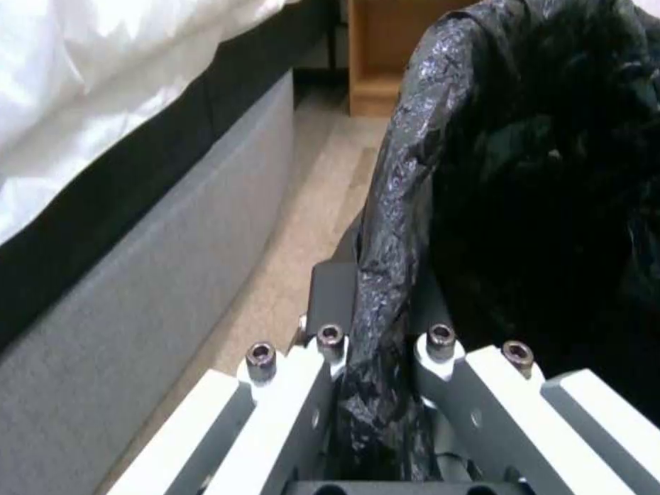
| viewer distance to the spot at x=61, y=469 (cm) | 34 |
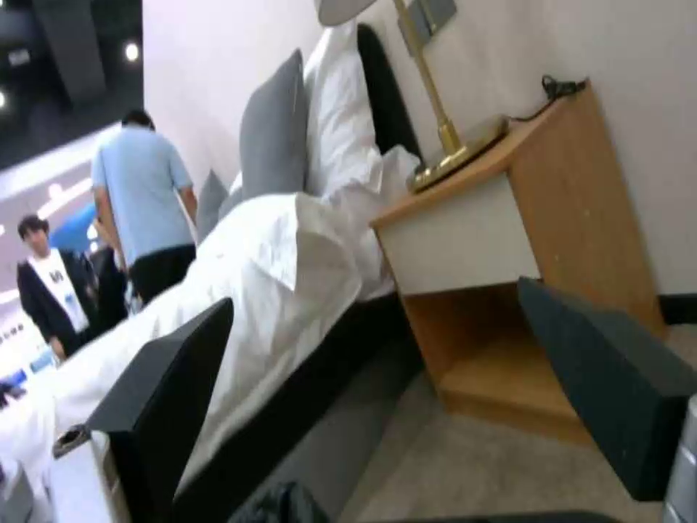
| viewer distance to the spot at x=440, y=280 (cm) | 75 |
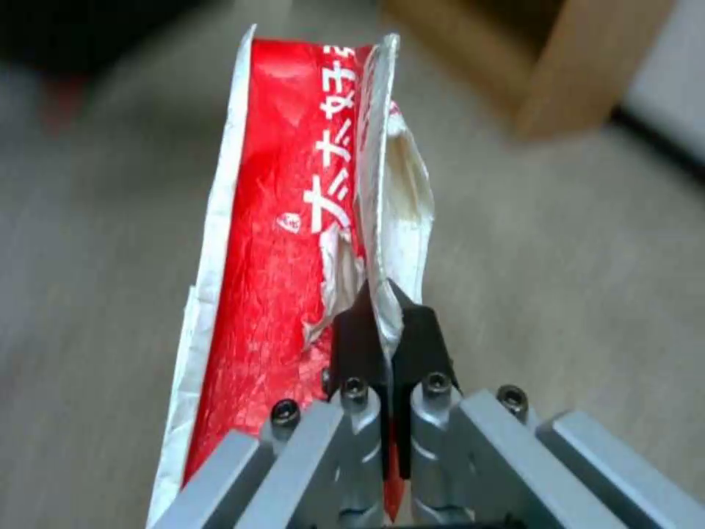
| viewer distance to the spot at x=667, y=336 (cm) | 47 |
